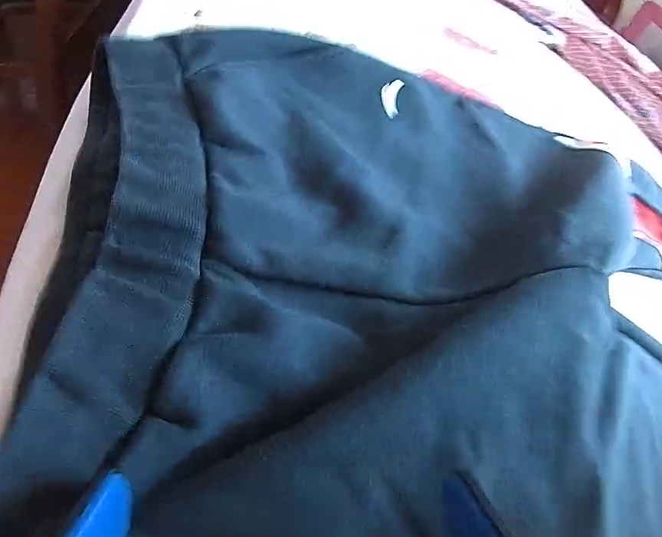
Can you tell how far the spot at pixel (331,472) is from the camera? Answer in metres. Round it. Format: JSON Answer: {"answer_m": 0.13}
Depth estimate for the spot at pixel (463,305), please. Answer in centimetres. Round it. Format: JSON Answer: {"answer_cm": 20}
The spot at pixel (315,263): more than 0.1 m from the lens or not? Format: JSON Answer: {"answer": true}
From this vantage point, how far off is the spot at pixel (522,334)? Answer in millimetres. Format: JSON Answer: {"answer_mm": 190}
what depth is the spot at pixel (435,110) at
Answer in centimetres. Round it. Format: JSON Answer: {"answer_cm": 32}
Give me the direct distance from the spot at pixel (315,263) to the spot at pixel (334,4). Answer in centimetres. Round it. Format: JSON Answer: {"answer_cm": 44}
